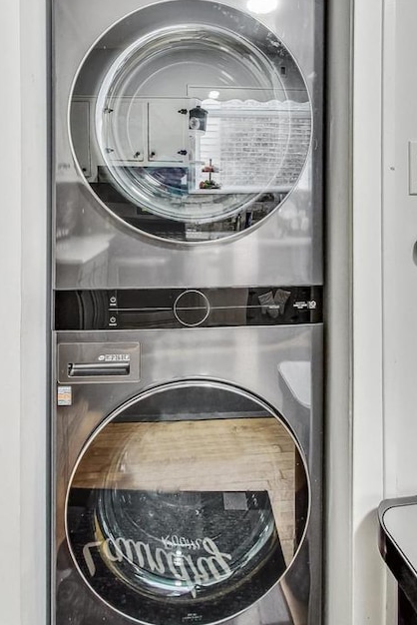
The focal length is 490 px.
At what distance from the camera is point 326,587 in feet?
3.99

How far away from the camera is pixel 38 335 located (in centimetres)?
107

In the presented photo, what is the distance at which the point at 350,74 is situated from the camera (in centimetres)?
101

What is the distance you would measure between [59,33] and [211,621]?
136 centimetres

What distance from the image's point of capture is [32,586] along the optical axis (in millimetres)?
1077

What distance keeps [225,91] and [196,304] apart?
0.48 metres

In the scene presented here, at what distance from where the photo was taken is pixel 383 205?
102 centimetres

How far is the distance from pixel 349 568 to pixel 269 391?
0.40 m

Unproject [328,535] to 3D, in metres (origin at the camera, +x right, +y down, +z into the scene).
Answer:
(0.28, 0.52, 1.20)

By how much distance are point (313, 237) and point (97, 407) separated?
623 millimetres

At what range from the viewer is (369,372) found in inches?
41.4

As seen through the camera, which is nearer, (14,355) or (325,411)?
(14,355)

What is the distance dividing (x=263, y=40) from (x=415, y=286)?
635 millimetres

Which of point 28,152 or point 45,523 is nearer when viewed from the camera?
point 28,152

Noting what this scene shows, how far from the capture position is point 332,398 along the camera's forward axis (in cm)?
115

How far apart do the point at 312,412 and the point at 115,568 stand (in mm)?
574

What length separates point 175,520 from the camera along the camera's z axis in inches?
46.1

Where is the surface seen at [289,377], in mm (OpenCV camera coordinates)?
(187, 148, 1146)

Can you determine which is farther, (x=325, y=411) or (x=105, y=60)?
(x=325, y=411)

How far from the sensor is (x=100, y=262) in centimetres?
106

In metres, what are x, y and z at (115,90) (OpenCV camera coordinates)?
(-0.20, -0.49, 1.03)
